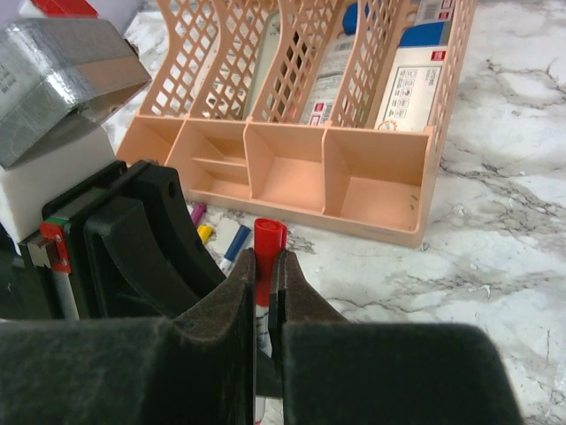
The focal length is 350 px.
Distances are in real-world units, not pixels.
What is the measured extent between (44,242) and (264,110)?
0.869 feet

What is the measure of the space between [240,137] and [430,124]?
187mm

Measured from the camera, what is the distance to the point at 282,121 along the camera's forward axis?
378 millimetres

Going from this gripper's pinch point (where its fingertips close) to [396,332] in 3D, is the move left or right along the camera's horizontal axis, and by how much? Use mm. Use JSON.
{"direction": "right", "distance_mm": 18}

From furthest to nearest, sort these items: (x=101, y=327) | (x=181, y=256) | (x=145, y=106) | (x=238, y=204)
1. (x=145, y=106)
2. (x=238, y=204)
3. (x=181, y=256)
4. (x=101, y=327)

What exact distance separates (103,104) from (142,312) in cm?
8.2

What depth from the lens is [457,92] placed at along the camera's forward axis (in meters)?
0.35

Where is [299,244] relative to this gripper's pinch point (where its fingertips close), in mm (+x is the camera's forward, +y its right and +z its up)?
(210, 22, -13)

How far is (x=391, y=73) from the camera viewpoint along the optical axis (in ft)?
1.13

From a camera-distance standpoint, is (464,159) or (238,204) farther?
(238,204)

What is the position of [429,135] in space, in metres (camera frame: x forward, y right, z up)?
(0.251, 0.105, 0.057)

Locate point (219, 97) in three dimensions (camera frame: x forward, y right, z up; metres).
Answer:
(0.399, -0.075, 0.133)

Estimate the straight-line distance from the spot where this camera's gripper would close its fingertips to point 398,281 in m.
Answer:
0.20

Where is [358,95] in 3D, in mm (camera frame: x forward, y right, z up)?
(349, 74, 119)

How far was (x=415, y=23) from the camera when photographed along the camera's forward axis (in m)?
0.38

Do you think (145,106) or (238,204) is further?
(145,106)

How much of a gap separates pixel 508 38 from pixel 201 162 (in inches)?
13.54

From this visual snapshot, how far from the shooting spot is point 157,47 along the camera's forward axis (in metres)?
0.61

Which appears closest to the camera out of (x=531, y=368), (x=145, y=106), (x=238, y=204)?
(x=531, y=368)

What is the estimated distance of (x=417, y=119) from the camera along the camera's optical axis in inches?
12.24

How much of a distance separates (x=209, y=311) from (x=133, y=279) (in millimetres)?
58

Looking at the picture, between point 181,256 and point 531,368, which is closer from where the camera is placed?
point 181,256

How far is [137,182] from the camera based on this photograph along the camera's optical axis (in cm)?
14.8

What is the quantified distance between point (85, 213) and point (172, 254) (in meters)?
0.05

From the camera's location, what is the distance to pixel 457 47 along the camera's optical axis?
317mm

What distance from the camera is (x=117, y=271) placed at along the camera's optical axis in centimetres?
13.2

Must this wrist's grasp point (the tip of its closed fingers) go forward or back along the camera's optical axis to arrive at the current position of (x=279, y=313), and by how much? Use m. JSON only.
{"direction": "back", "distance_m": 0.068}
